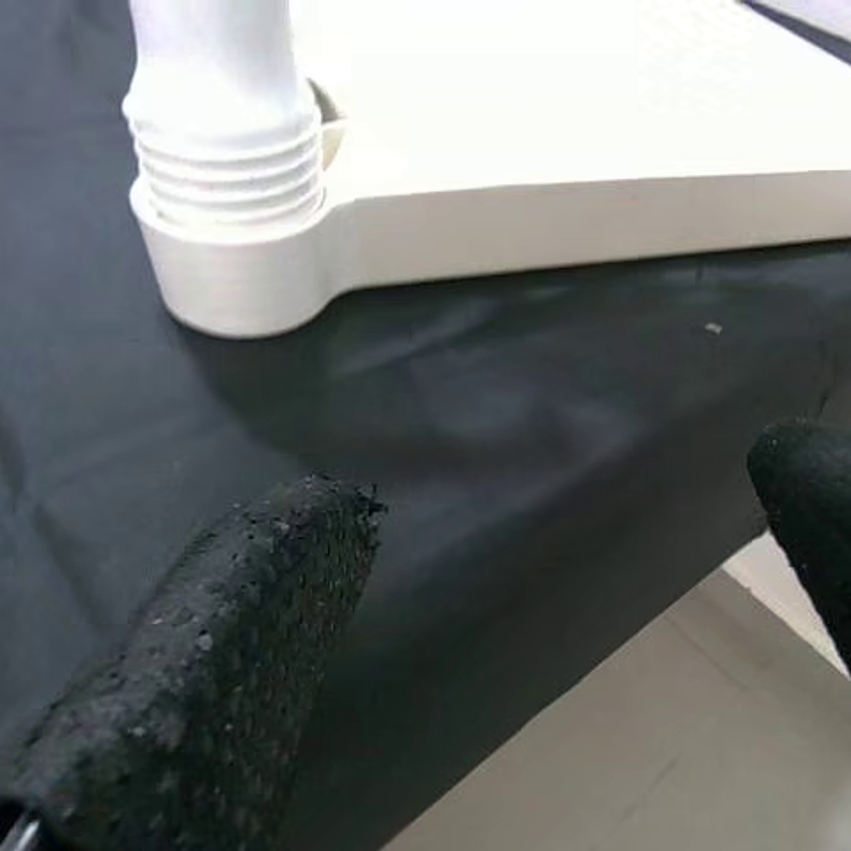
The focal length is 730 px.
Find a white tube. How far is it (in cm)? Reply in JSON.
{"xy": [224, 116], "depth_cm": 17.8}
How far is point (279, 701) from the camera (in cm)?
7.3
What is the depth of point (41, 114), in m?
0.288
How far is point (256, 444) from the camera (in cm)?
18.8
